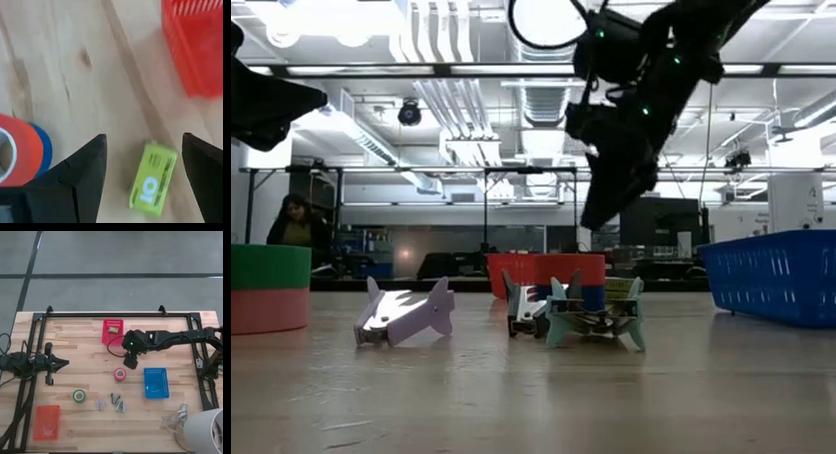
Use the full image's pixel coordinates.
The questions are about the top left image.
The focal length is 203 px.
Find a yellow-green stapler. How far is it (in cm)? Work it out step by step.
Location: (152, 179)
Edge pixels: (143, 211), (163, 145)
Apparent span = sqrt((163 - 143)^2 + (211 - 145)^2) = 69 px
Physical span ≈ 5.8 cm
Distance from the camera = focal length * physical span / apparent span = 203 * 5.8 / 69 = 17.1 cm
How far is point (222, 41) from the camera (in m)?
0.221
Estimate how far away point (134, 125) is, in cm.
20.1
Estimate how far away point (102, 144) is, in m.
0.092
